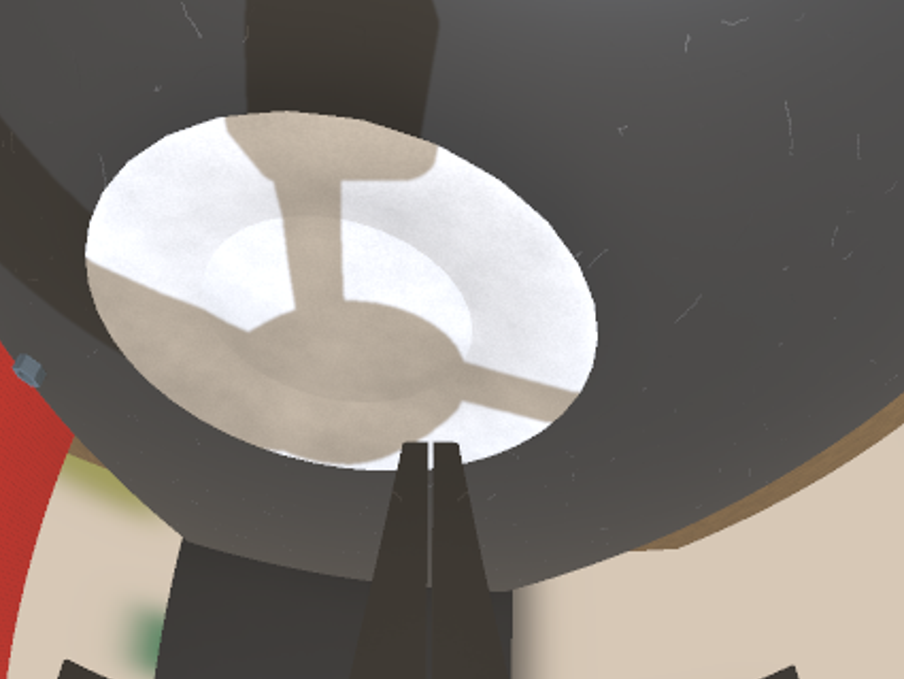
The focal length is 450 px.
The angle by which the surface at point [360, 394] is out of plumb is 87°.
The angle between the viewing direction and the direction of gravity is 51°.
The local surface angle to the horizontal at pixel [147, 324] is 25°.
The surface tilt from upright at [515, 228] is 66°.
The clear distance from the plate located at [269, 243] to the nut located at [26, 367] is 0.127 m.
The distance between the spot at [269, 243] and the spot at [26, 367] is 0.209 m.
